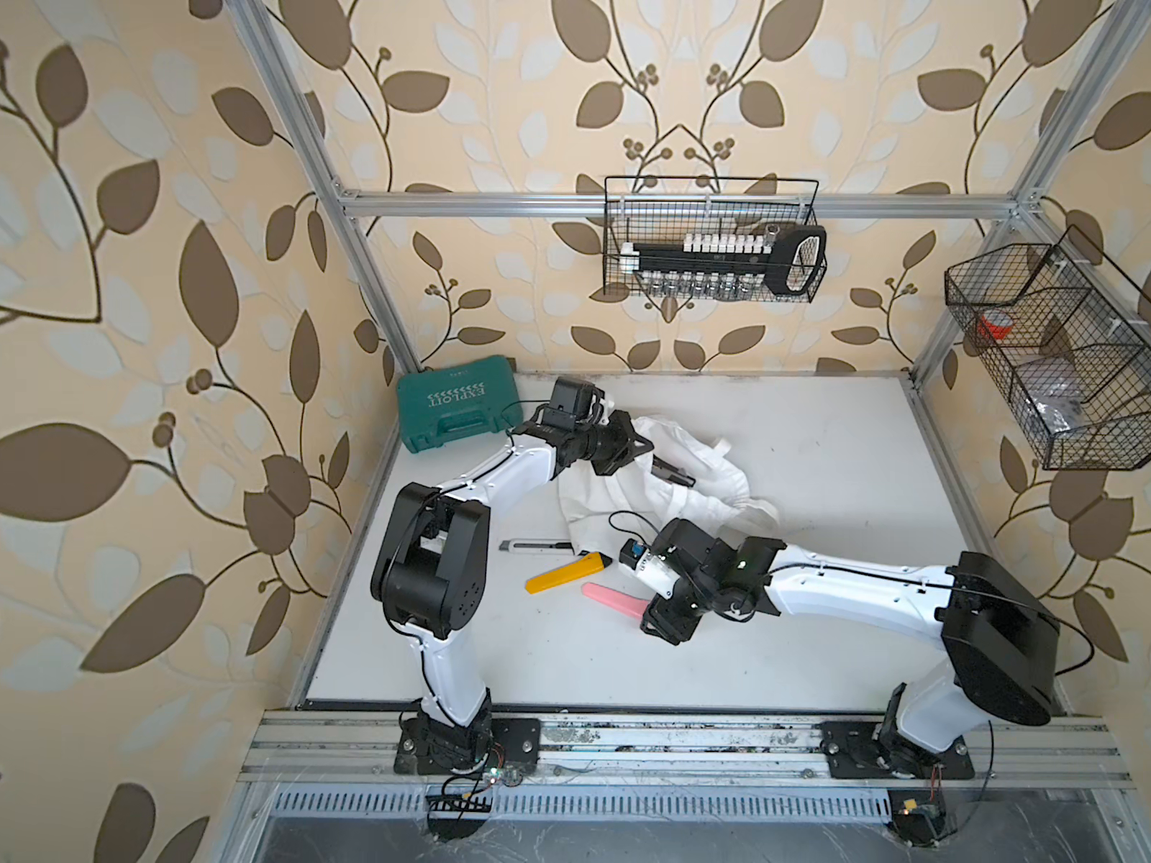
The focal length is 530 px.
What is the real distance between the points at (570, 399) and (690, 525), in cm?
24.6
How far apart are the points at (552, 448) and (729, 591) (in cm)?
27.7
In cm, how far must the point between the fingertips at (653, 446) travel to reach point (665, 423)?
4.6
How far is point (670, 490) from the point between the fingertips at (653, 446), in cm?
9.5
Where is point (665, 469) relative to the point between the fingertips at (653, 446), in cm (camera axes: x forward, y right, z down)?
8.3, 2.6, 4.5
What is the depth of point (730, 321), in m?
1.155
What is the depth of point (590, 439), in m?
0.800
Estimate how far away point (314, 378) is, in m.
0.910
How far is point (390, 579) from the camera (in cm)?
51.3
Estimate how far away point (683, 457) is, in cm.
100.1
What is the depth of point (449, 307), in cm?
112.4
